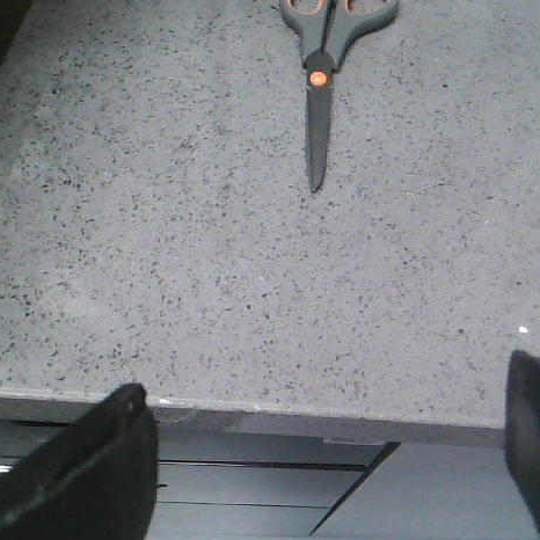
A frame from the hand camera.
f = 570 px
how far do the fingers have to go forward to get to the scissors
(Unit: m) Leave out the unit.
0.305

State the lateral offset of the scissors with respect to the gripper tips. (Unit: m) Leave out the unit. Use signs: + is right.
-0.002

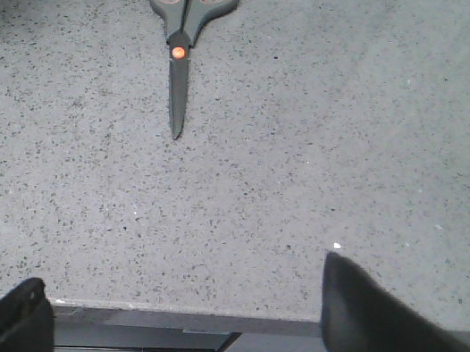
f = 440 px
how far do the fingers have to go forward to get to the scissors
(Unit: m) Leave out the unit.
0.305

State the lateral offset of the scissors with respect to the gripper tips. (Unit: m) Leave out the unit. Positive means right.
-0.002

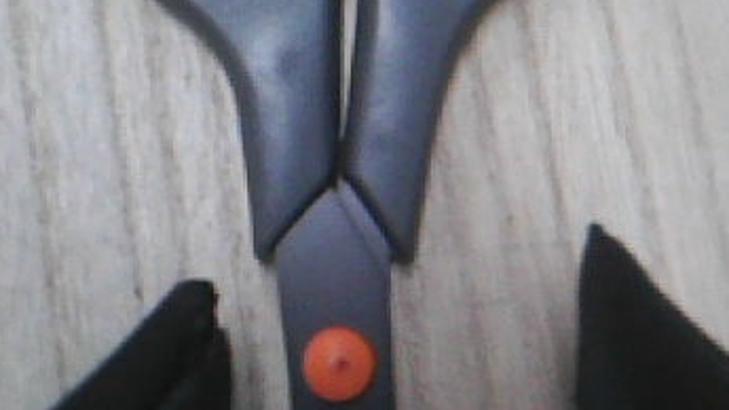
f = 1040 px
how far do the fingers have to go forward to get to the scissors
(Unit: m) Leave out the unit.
0.041

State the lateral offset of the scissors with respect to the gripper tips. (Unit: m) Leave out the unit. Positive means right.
-0.012

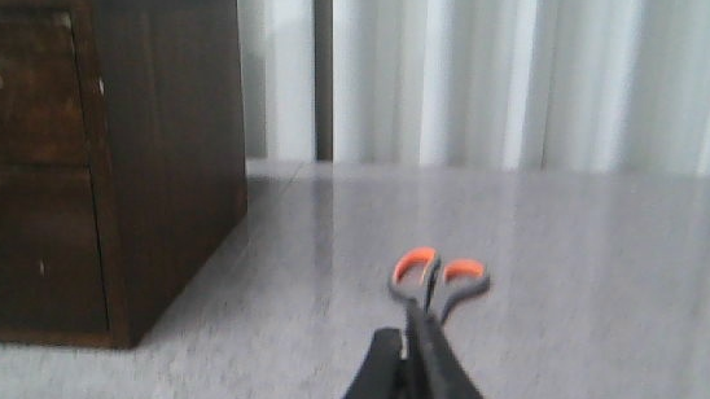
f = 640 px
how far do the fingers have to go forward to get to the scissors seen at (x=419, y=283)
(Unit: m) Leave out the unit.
0.348

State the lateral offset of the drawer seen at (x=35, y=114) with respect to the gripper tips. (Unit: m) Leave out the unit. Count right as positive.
-0.202

